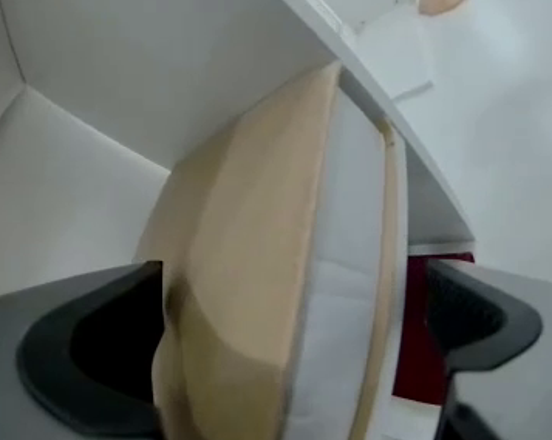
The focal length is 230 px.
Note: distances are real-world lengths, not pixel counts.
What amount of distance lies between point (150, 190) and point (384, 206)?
218 mm

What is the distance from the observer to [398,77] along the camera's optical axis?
1.249 feet

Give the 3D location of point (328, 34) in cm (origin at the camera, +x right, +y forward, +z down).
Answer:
(2.0, 6.8, -7.0)

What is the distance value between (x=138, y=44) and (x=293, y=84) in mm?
82

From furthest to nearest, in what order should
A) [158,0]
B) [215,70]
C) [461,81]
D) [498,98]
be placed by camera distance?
[461,81] > [498,98] > [215,70] > [158,0]

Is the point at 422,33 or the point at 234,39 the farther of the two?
the point at 422,33

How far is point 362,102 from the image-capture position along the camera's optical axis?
0.291ft

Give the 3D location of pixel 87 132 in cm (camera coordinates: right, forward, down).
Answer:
(-18.6, 18.4, -7.4)

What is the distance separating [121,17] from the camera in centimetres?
7.0

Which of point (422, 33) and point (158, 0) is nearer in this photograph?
point (158, 0)

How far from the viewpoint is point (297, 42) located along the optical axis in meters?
0.07

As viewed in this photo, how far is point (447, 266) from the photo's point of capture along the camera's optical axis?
0.294ft

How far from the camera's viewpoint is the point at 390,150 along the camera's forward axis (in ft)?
0.31

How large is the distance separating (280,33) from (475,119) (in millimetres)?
366

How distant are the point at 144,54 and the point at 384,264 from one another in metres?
0.15

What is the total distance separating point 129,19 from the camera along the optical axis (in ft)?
0.23

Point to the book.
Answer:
[260, 274]

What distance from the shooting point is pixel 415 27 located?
0.38 metres
